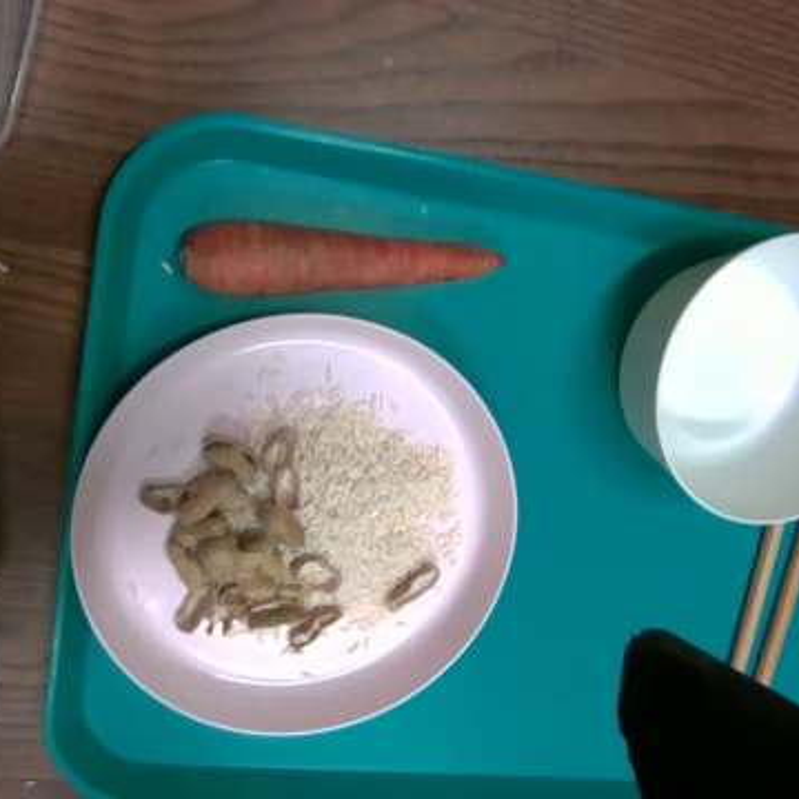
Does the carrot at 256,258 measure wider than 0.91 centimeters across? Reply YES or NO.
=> YES
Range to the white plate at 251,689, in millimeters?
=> 324 millimeters
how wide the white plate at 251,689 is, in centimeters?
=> 18.8 centimeters
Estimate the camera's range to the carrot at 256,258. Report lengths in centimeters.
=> 26.5 centimeters
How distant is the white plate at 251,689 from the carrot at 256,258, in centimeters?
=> 19.2 centimeters
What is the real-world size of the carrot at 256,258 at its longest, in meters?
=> 0.127 meters
